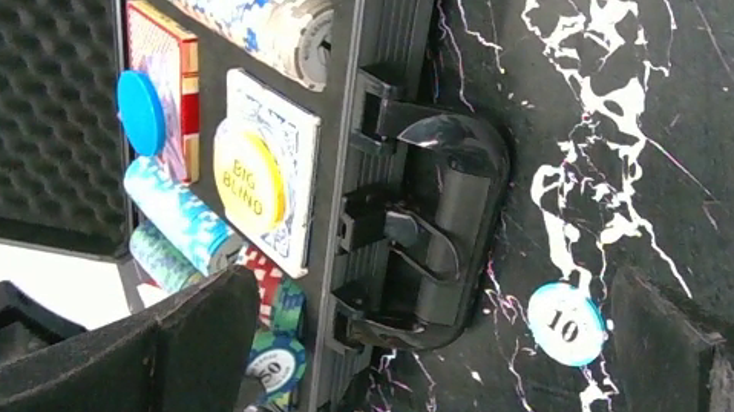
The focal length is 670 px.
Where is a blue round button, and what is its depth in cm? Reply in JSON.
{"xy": [137, 92], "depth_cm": 36.7}
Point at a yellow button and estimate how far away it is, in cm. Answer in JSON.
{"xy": [250, 179], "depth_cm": 31.2}
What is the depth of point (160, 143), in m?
0.367
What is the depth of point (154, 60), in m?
0.376
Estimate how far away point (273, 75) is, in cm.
31.0
